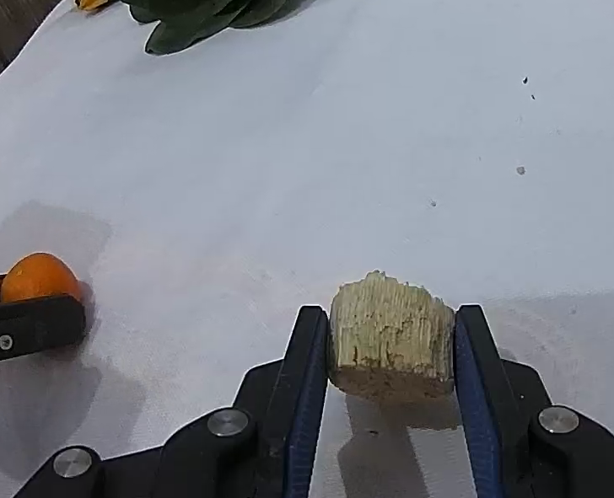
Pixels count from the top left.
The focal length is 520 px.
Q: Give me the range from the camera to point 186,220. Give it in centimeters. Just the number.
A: 21
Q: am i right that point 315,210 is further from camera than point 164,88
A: no
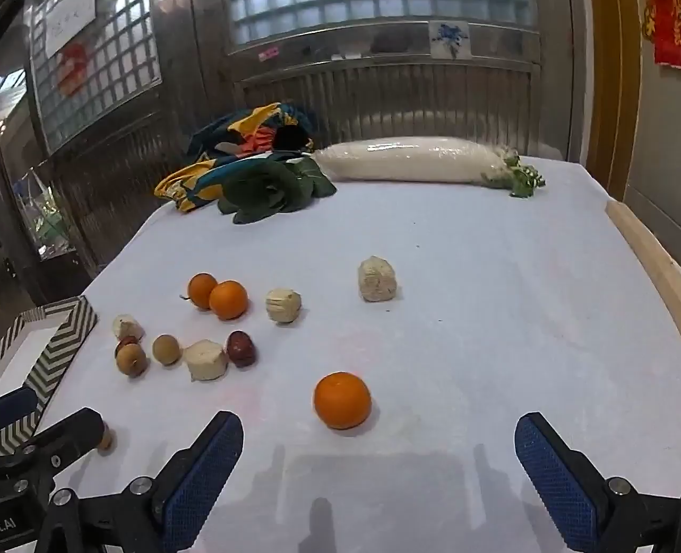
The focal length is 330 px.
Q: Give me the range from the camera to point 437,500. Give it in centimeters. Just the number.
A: 13
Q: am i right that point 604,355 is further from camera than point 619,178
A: no
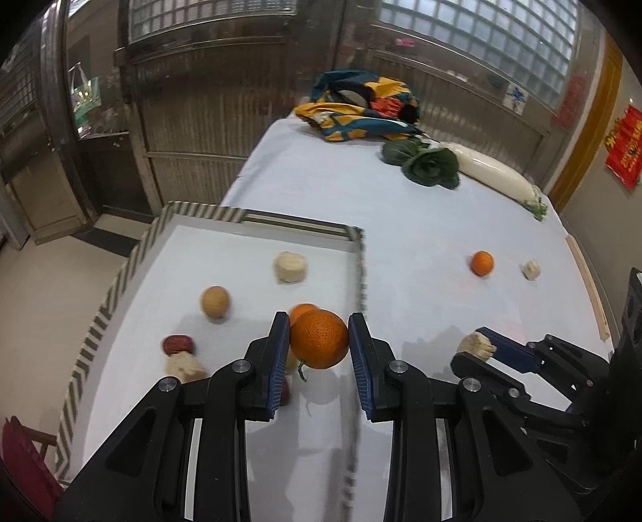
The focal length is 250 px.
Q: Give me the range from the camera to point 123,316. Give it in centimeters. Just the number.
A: 18
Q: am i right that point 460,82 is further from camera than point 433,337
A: yes
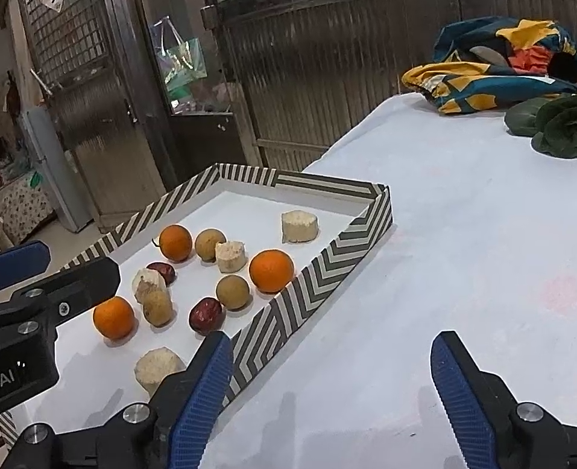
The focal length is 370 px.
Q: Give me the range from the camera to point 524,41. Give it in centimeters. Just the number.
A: 47
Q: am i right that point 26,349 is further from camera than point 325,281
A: no
